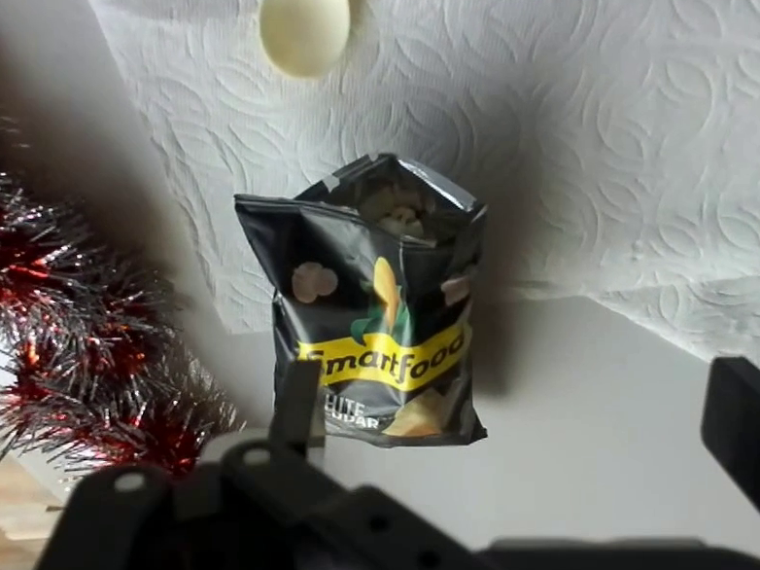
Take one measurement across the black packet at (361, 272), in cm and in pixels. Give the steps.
Physical span ~ 12.3 cm
Endpoints: (361, 159), (361, 439)
Span in the image = 439 - 159 = 280 px
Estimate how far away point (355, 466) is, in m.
0.45
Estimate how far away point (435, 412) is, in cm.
32.1
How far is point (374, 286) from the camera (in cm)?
28.0
